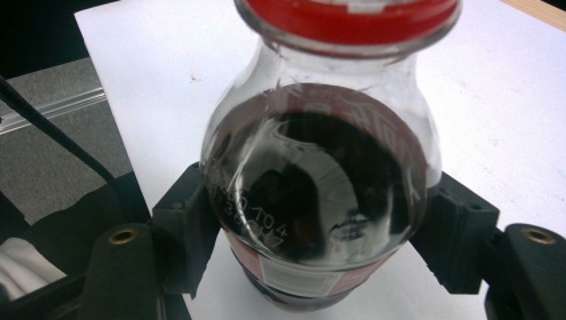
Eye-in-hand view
Camera-wise, the spot at [437, 296] or the spot at [272, 191], which is closer?
The spot at [272, 191].
Depth to the spot at [454, 307], please. Round it.
0.17 meters.
how far away is the spot at [475, 224] from the camera in this shot
Round it.
0.07 meters.
what is distance of the spot at [111, 72] to the camera
Round it.
0.30 meters.
Report the point-to-point distance between the spot at [475, 224] and the spot at [111, 72]. Round it.
0.34 meters.
What's the distance from my viewpoint to the spot at [258, 247]? Round it.
0.07 meters.
Determine the distance from the spot at [102, 223] to the spot at [258, 247]. Round it.
0.30 meters.
How far are the spot at [454, 307] and the spot at [437, 296] from each other? Round it.
0.01 meters.
